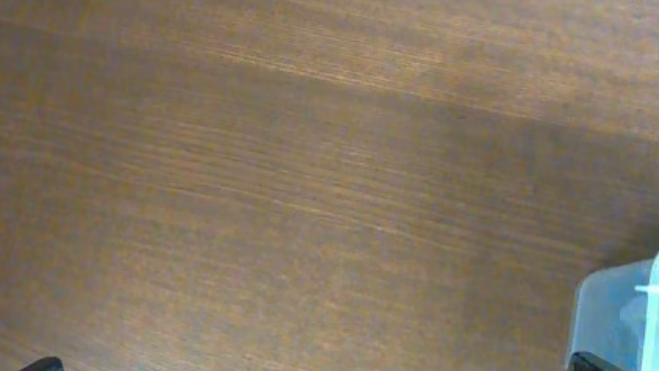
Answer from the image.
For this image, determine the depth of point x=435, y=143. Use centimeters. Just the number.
37.0
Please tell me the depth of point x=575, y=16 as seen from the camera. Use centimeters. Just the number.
37.8
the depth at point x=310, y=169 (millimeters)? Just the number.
375
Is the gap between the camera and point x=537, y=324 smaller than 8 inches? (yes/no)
no
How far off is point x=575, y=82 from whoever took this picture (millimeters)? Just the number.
369
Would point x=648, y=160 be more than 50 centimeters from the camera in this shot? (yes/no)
no
